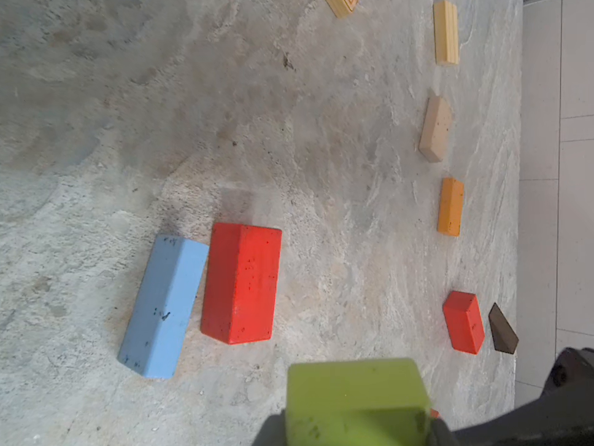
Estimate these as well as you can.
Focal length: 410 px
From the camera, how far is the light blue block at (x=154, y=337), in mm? around 188 mm
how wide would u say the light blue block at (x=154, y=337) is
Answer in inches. around 1.1 in
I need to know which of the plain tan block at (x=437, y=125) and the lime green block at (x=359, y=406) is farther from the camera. the plain tan block
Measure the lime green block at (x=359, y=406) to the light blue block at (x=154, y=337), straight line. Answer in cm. around 14.0 cm
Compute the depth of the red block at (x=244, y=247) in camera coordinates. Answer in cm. around 22.4 cm
